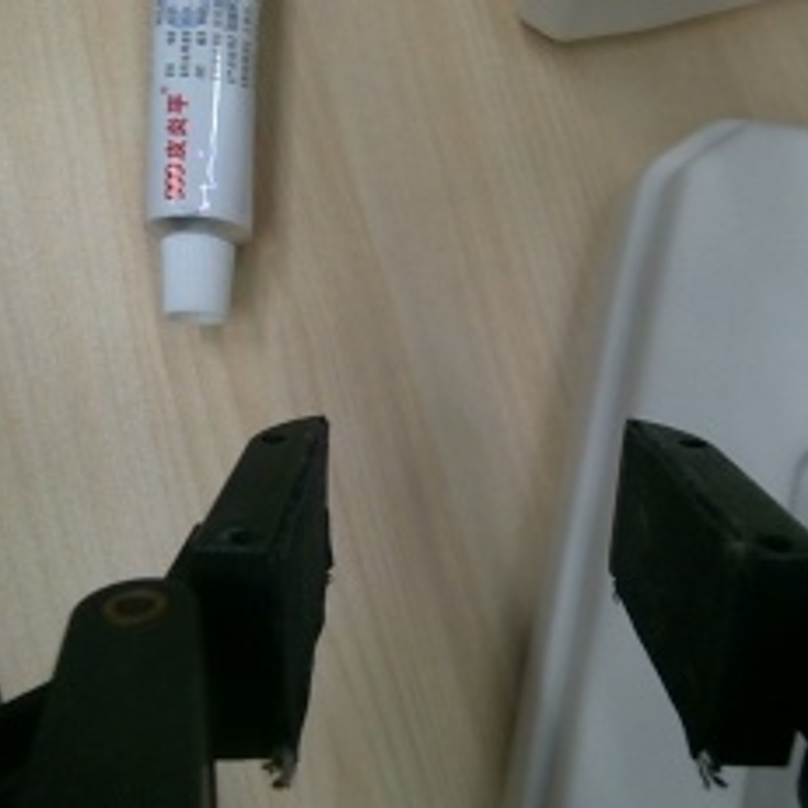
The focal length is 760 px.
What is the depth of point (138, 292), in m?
0.169
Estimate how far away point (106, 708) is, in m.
0.056
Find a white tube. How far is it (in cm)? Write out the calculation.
Position in the image: (204, 57)
Edge pixels: (152, 160), (249, 163)
Size in the image = √((249 − 152)² + (163 − 160)²) = 97 px
Real size ≈ 1.9 cm
Depth = focal length × real size ÷ size in the image = 760 × 1.9 ÷ 97 = 14.9 cm
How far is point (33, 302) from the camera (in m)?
0.168
